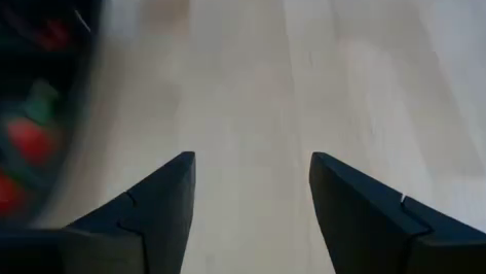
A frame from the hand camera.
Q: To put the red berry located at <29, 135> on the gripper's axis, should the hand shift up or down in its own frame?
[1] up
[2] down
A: 2
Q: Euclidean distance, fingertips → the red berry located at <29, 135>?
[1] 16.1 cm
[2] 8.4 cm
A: 1
